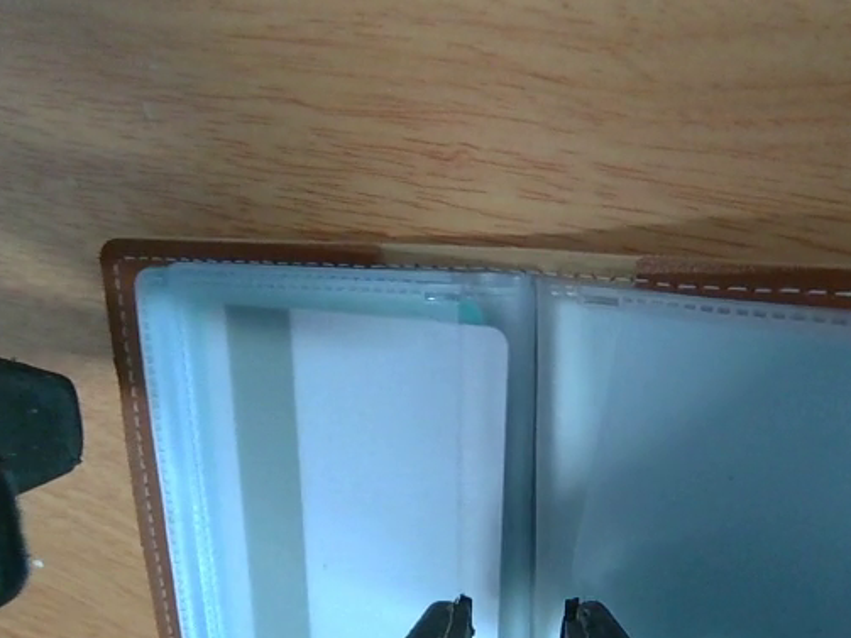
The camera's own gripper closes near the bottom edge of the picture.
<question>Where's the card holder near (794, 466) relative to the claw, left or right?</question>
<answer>From what I can see, right.</answer>
